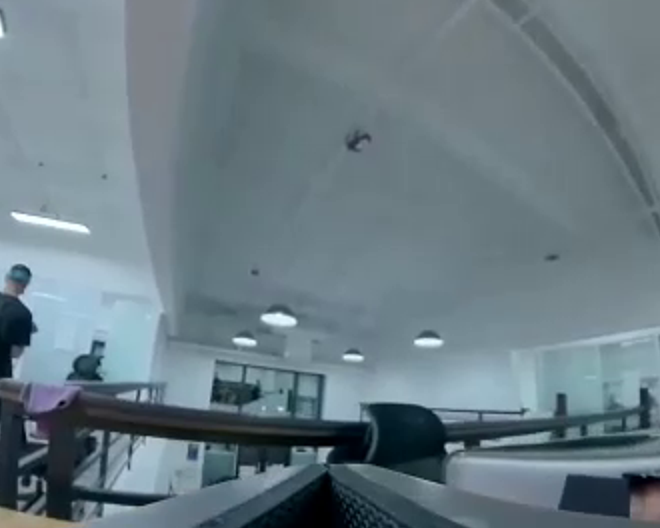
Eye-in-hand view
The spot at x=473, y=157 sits 2.99 m from the camera.
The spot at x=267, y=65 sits 2.31 m from the camera.
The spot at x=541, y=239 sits 3.91 m from the camera.
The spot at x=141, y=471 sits 2.20 m from the camera.
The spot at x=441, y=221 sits 3.85 m from the camera.
